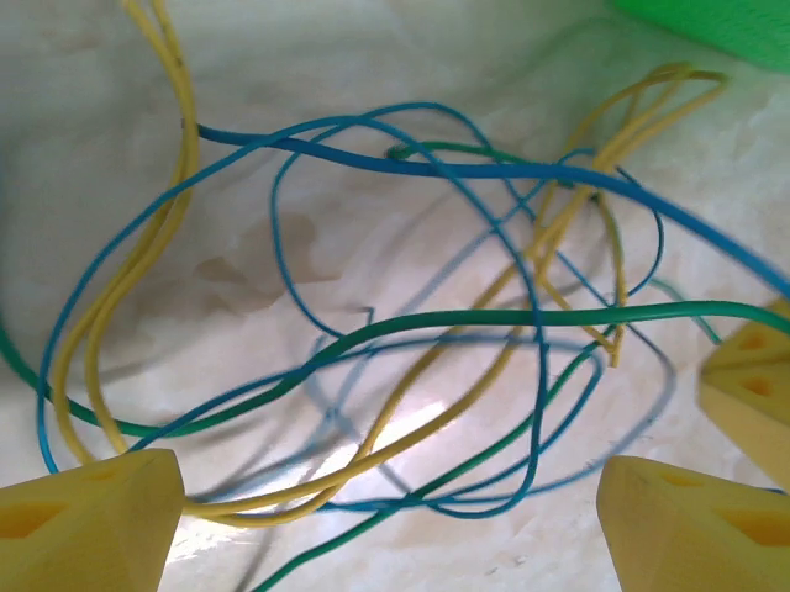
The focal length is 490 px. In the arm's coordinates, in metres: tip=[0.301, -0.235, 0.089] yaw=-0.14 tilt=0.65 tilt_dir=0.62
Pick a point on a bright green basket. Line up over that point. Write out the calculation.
Bright green basket: at (749, 30)
Where the gripper would land: (282, 399)
Error right in the picture: about 0.196 m
Error up in the picture: about 0.151 m
Picture right, in the arm's axes = (cos(yaw), sin(yaw)) = (cos(-0.14), sin(-0.14)) = (0.990, -0.140)
Picture up, in the arm's axes = (-sin(yaw), cos(yaw)) = (0.140, 0.990)
Move = error right * picture right + error up * picture up = 0.196 * (0.990, -0.140) + 0.151 * (0.140, 0.990) = (0.215, 0.122) m
Target = tip + move = (0.301, -0.235) + (0.215, 0.122) = (0.516, -0.113) m
Distance to move = sqrt(0.215^2 + 0.122^2) = 0.247 m
Lined up already (within 0.02 m)? 0.247 >= 0.02, so no
